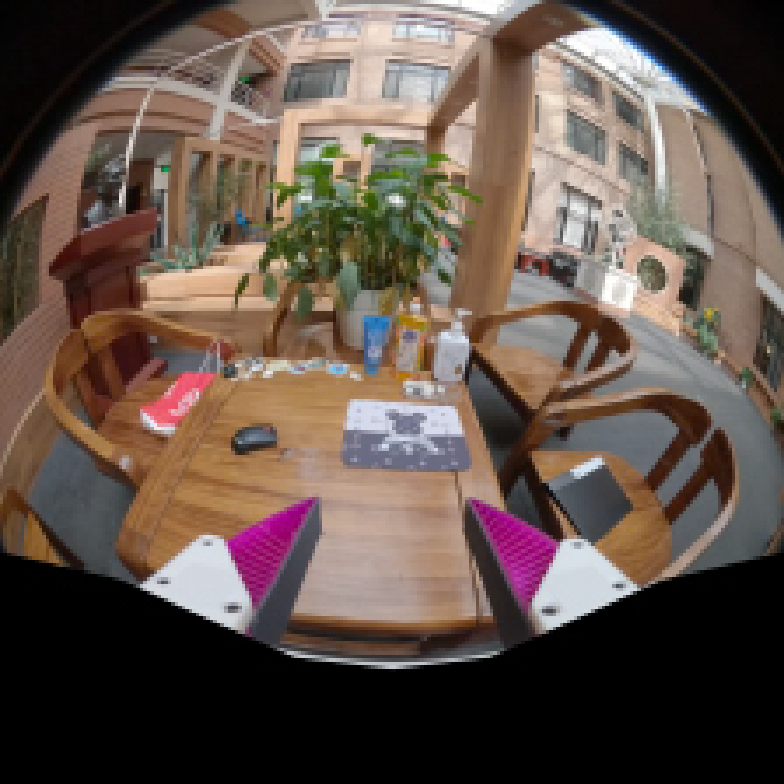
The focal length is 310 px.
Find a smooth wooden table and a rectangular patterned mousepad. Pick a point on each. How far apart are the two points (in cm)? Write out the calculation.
Smooth wooden table: pixel (334, 526), depth ≈ 43.9 cm
Rectangular patterned mousepad: pixel (407, 435), depth ≈ 63.6 cm
Gap in the image plane ≈ 17.0 cm
Depth gap = 63.6 − 43.9 = 19.7 cm
Total distance = √(gap in the image plane² + depth gap²) = √(17.0² + 19.7²) = 26.0 cm
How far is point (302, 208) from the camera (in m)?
1.042
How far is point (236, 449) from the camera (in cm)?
52.7
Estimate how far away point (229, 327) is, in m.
1.763
